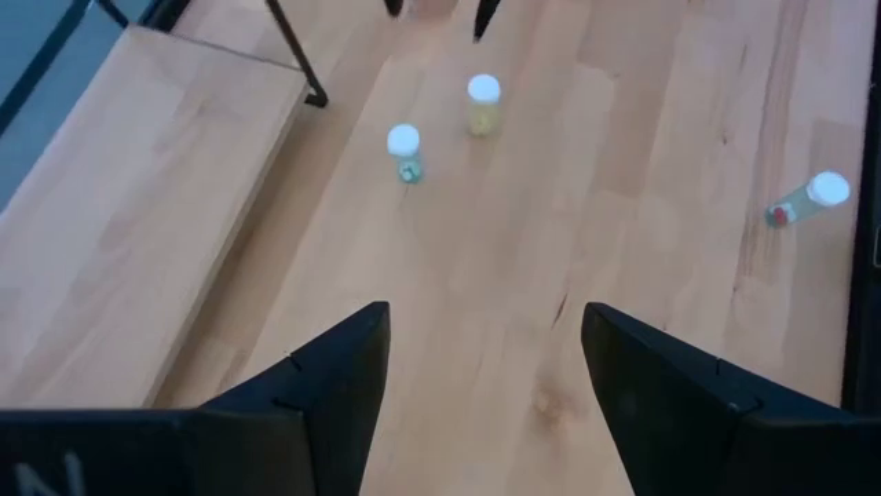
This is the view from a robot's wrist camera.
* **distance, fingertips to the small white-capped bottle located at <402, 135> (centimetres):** 28
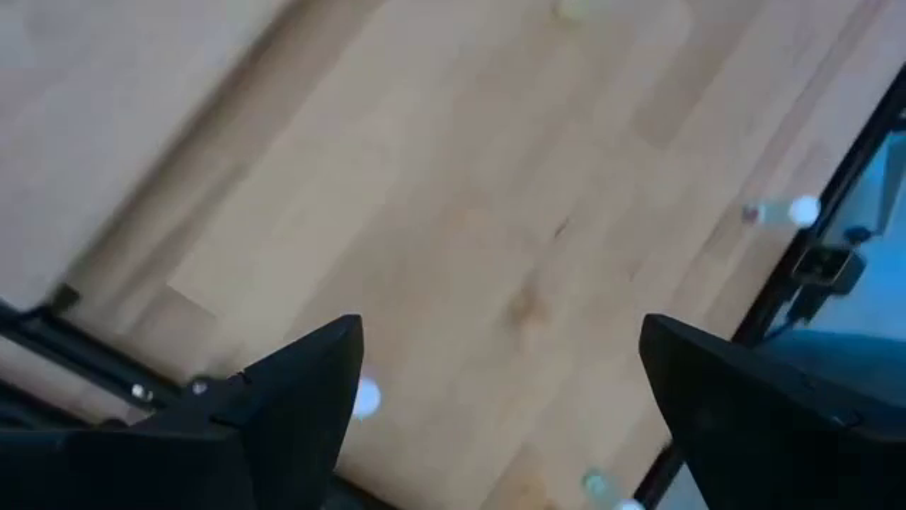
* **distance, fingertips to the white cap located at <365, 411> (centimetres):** 25
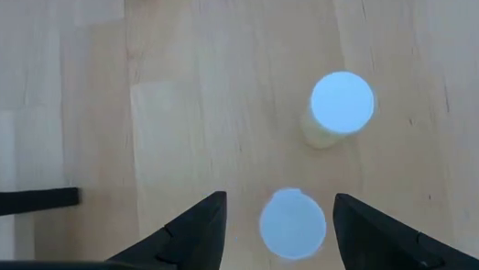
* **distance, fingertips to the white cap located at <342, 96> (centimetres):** 5
